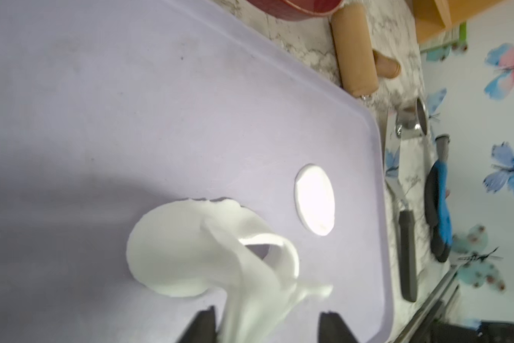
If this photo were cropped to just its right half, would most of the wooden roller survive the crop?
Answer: yes
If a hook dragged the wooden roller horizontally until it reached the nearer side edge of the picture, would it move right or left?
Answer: right
